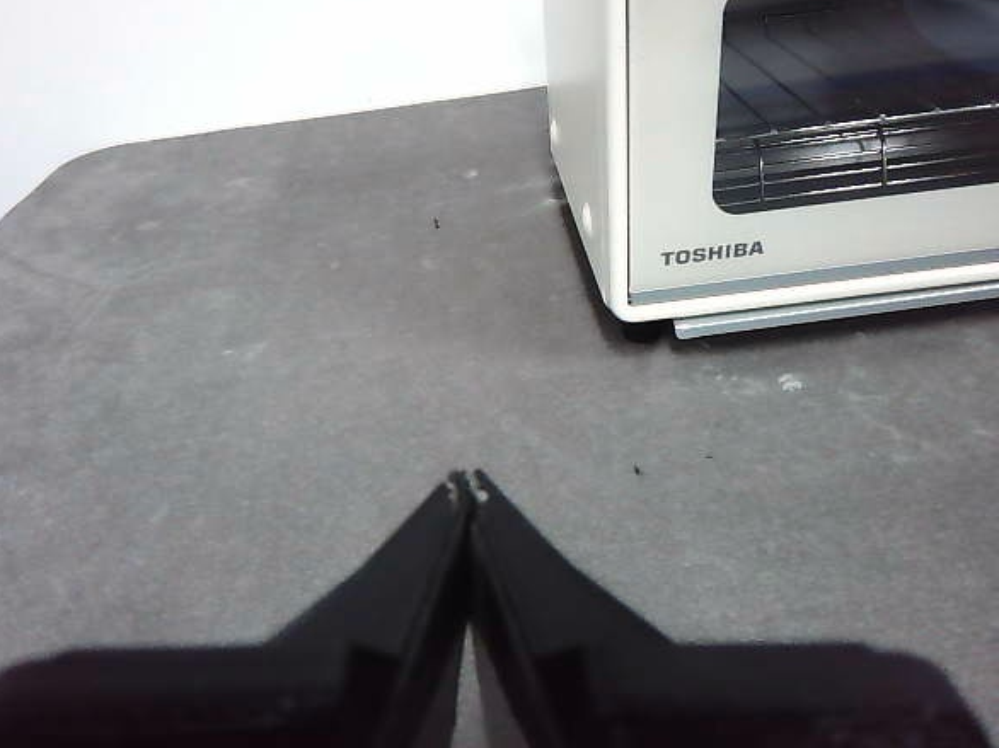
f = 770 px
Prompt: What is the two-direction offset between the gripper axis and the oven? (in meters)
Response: 0.101 m to the right and 0.028 m up

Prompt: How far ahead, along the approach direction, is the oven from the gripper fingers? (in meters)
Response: 0.197 m

